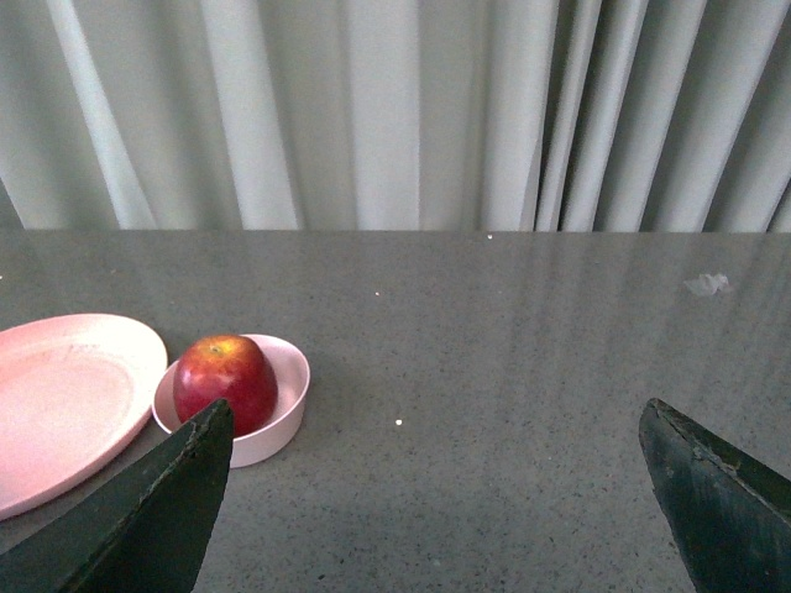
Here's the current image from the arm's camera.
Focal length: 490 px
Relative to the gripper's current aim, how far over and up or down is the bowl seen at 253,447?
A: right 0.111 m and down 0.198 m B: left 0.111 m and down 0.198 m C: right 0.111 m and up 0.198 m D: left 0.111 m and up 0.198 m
B
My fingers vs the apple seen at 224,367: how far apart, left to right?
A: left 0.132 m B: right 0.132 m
A
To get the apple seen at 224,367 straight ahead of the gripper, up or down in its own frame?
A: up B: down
B
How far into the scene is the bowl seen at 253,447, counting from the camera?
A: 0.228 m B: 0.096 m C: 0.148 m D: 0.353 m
D
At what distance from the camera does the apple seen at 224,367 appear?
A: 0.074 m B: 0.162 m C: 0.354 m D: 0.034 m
C
